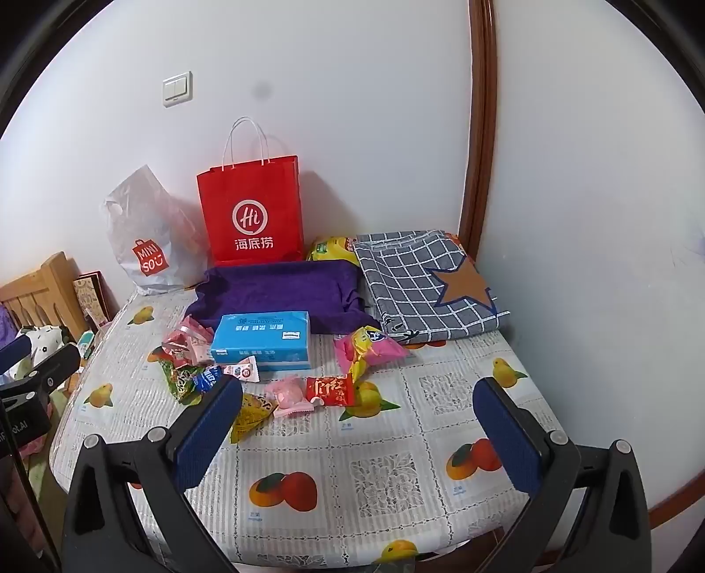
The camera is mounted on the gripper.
Can you tell how far the surface at (344, 180) is from the camera? Report lengths in centimetres. Number only. Answer: 65.0
Please report the distance between the lens and the surface at (283, 272). Report lengths in centimetres. Number only. Answer: 62.0
I'd like the distance from the camera to the surface at (575, 274). Report lengths in centimetres. Number only. Answer: 39.8
I'd like the distance from the camera to the surface at (534, 267). Report lengths in centimetres. Number only. Answer: 51.9
Can you tell how far the surface at (329, 265) is from the camera? Report lengths in centimetres. Number only. Answer: 62.6
Estimate the distance that separates the surface at (283, 272) and the surface at (561, 150). Report lengths in centimetres. Number only. Answer: 67.3
Depth estimate for the surface at (289, 161), please. Report lengths in centimetres. Number only. Answer: 48.9
